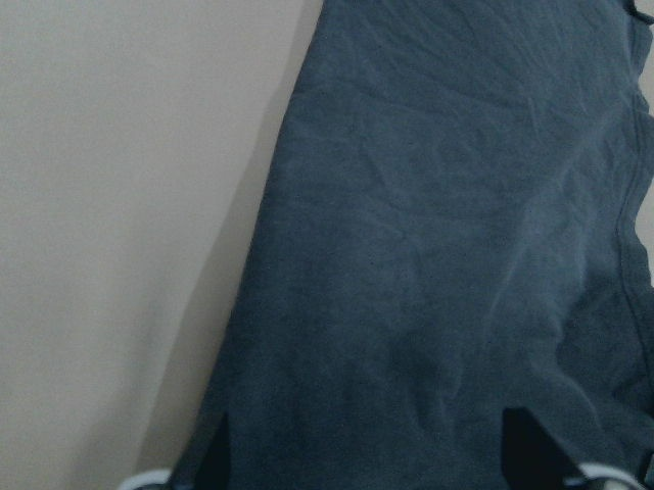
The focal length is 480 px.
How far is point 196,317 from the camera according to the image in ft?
0.690

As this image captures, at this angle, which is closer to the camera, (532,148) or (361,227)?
(361,227)

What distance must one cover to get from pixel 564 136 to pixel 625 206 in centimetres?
9.5

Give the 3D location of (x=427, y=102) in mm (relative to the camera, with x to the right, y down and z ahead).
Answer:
(62, -90, 296)

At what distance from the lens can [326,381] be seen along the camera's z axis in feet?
0.717

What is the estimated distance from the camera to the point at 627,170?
0.415 meters

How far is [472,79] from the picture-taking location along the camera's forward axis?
0.319m

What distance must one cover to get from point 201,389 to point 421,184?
0.163 m

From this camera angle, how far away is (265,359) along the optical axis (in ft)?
0.702

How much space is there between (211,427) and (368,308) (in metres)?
0.117

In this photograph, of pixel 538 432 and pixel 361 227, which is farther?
pixel 361 227

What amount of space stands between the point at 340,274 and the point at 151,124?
0.110 metres

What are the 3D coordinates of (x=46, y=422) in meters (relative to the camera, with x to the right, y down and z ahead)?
(-0.104, 0.065, 0.176)

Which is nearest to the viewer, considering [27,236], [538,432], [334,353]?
[538,432]

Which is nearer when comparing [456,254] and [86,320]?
[86,320]

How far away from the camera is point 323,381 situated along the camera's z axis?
0.716 feet

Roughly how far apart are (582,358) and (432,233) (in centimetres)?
15.2

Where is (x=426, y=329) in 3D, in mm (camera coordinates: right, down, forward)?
(52, 43, 249)

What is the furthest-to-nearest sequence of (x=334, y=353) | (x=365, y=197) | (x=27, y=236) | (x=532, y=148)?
1. (x=532, y=148)
2. (x=365, y=197)
3. (x=334, y=353)
4. (x=27, y=236)

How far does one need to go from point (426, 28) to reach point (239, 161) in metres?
0.164

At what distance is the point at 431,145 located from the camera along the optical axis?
0.289 meters

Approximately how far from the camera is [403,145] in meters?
0.278

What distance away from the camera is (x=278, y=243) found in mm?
229
